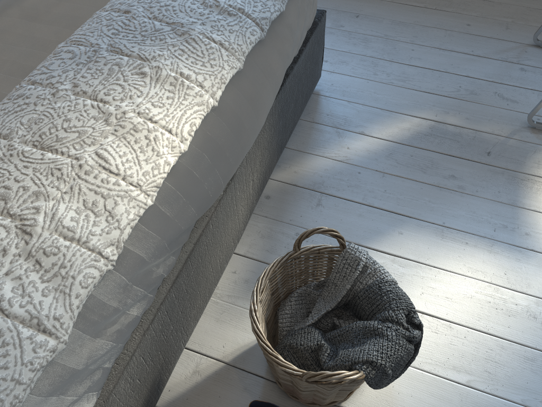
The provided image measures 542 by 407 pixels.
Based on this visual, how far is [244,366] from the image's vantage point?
3.93ft

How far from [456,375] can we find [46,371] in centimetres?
95

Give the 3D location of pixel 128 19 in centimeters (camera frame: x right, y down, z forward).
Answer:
(-33, -44, 108)

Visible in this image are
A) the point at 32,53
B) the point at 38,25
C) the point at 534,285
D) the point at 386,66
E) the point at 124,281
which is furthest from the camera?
the point at 386,66

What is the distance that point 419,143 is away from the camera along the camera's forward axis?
167cm

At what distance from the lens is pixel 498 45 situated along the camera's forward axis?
2.03m

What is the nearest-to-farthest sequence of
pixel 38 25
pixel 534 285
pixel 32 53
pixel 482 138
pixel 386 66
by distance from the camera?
pixel 32 53 → pixel 38 25 → pixel 534 285 → pixel 482 138 → pixel 386 66

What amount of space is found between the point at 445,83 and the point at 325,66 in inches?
19.3

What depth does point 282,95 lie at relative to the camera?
1415 mm

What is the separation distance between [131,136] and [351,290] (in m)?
0.57

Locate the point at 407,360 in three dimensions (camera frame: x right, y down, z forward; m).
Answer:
(0.28, 0.30, 0.96)

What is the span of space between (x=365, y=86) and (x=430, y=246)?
770mm

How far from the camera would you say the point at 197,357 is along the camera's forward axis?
1.22 m

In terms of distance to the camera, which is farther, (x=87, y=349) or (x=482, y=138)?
(x=482, y=138)

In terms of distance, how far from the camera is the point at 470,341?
1.23 meters

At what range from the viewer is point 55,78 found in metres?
0.95

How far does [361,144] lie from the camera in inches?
66.2

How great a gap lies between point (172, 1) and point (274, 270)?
0.69 metres

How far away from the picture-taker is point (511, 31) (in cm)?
210

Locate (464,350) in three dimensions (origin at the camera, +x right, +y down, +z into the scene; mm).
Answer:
(502, 357, 1217)

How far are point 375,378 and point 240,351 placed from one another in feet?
1.41

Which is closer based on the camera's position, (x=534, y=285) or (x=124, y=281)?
(x=124, y=281)

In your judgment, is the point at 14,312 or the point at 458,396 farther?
the point at 458,396
